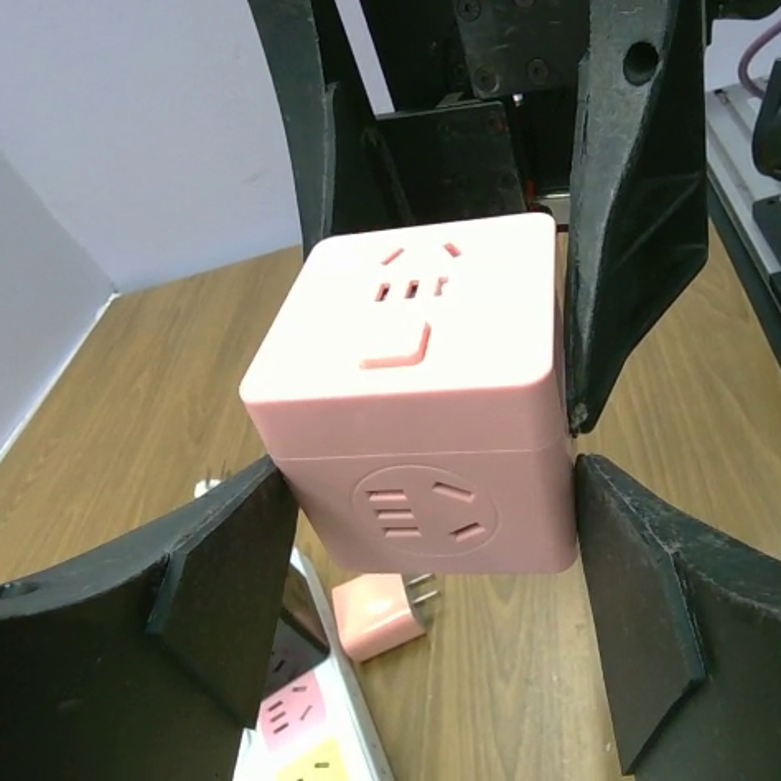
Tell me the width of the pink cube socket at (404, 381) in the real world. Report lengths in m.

0.060

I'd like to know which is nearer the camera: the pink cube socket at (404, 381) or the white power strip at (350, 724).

pink cube socket

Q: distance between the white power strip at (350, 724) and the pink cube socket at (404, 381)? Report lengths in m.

0.254

